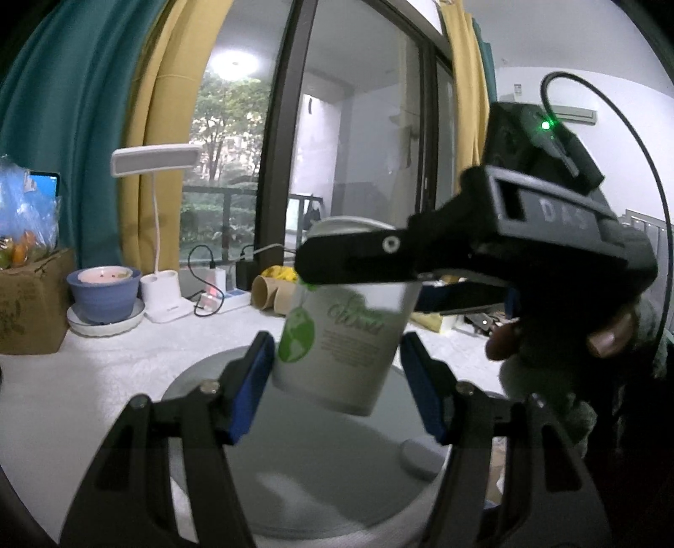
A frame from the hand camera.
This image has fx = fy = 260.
- what is distance of the power strip at [228, 302] to the camera
In mm, please. Just the number.
= 512
- Could you check which is nearer to the camera, the white paper cup at [337, 342] or the round grey tray at [320, 472]?
= white paper cup
- Tell me how far into the scene the white desk lamp at [162, 295] sits, measured from the camera. In mm, please. Just the number.
= 432
- Give an estimate of the distance between the white paper cup at [337, 342] and the round grey tray at [320, 472]. In mm, please. Just the number.
= 159
